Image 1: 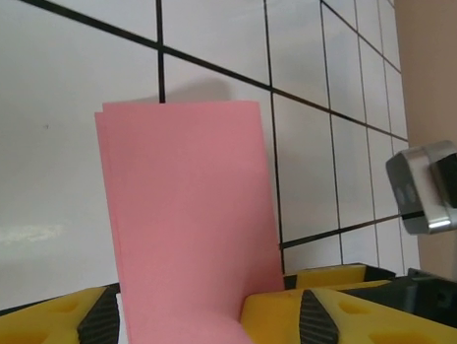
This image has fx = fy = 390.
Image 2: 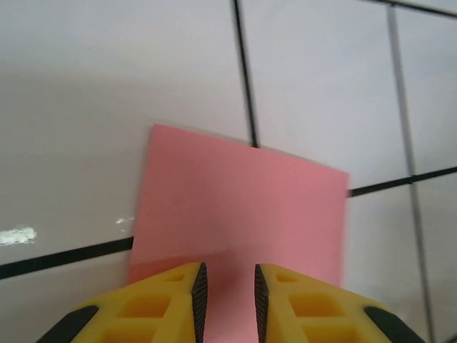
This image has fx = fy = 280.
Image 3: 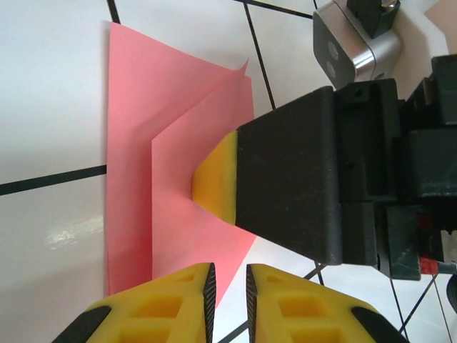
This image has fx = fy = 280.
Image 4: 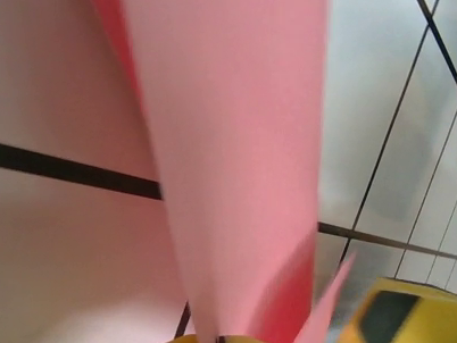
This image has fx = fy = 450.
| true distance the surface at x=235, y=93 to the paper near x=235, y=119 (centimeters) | 0.6 |
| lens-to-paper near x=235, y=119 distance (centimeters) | 10.9 |
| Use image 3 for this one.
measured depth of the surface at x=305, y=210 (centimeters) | 8.7 |
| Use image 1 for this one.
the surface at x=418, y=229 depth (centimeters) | 19.7 |
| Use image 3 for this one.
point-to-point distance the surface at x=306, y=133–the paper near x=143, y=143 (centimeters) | 8.0 |
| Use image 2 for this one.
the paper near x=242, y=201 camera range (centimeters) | 11.0 |
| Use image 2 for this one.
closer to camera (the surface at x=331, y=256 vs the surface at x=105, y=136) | surface at x=105, y=136 |
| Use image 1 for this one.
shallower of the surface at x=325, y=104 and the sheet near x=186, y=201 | sheet near x=186, y=201 |
